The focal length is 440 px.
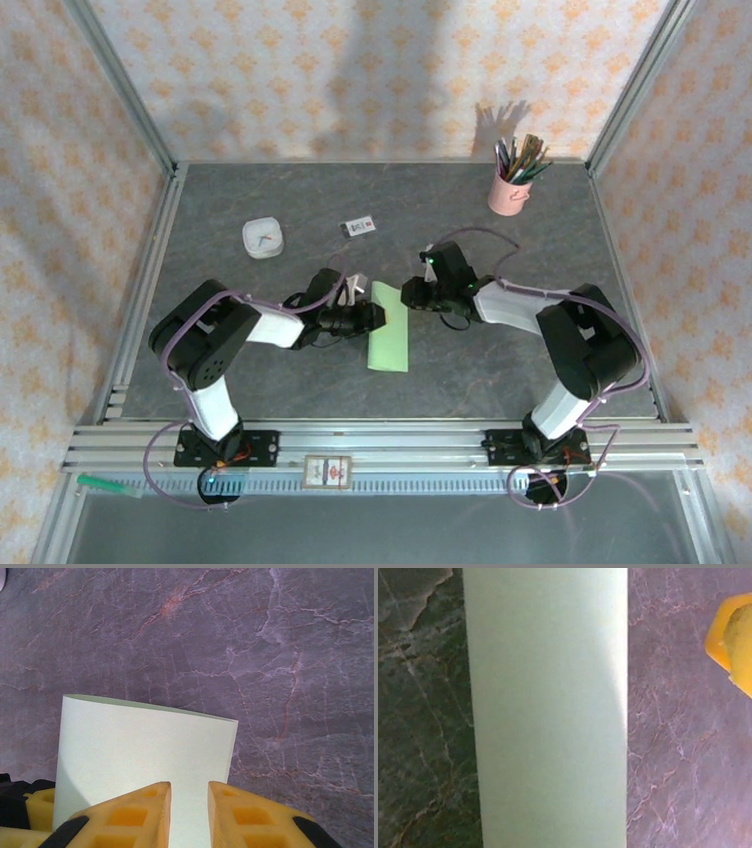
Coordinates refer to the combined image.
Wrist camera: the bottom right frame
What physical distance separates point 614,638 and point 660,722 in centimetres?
11.6

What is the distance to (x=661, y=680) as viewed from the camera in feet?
0.52

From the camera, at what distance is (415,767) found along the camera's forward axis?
8.1 cm

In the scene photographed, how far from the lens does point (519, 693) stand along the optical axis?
0.04m

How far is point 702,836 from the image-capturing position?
0.626 feet

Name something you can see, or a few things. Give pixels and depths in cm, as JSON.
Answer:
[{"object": "paper", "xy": [549, 698], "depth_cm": 4.4}]

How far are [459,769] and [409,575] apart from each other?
0.04 metres

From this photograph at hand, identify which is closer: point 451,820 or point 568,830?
point 568,830

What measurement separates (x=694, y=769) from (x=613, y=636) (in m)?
0.15

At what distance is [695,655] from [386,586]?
134 mm

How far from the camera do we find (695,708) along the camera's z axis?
18.3 cm

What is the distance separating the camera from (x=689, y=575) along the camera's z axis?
0.18 m

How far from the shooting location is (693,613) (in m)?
0.18

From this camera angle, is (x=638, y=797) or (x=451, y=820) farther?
(x=638, y=797)

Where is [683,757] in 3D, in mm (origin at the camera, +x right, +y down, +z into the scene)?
(47, 20, 175)

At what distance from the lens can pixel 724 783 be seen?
0.695ft

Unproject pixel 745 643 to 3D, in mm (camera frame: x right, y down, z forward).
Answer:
(40, -14, 99)
